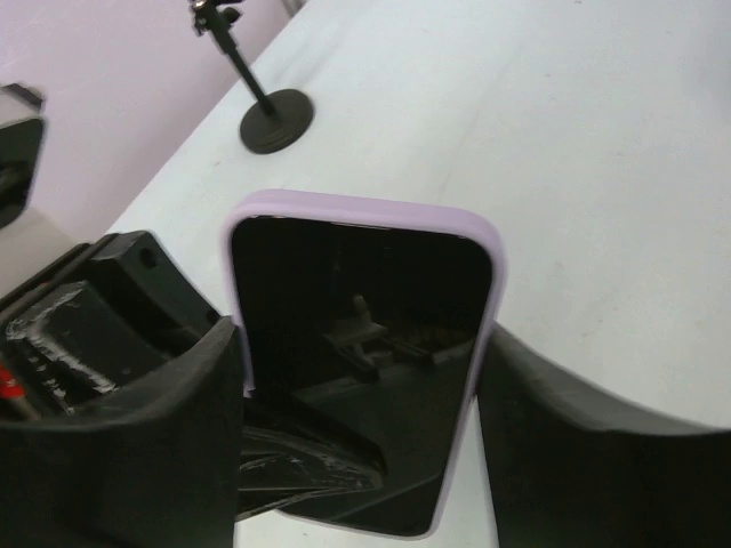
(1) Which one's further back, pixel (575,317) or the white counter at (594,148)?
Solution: The white counter at (594,148)
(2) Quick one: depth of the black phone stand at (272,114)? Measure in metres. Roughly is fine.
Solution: 0.60 m
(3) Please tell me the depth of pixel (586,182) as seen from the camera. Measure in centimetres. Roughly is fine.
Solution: 41 cm
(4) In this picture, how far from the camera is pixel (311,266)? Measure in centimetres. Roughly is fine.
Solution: 12 cm
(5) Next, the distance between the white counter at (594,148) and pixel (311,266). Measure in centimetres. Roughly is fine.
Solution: 40 cm
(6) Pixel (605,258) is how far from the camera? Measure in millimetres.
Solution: 367 mm
